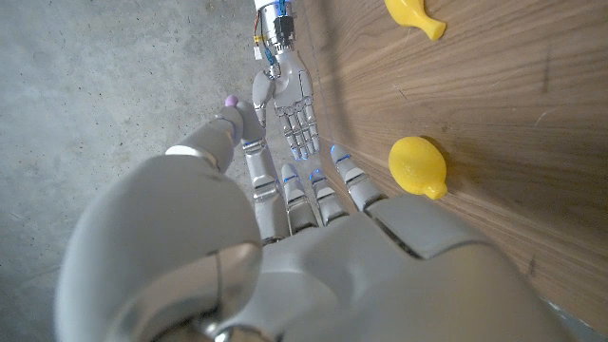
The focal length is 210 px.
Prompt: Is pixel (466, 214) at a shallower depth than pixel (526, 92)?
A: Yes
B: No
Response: B

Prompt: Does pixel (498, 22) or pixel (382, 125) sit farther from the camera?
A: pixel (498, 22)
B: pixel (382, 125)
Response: B

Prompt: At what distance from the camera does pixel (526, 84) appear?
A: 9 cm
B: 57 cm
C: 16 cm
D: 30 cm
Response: C

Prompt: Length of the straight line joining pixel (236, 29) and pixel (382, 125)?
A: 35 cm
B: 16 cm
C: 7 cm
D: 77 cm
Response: D

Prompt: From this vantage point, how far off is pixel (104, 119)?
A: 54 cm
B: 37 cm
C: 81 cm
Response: C

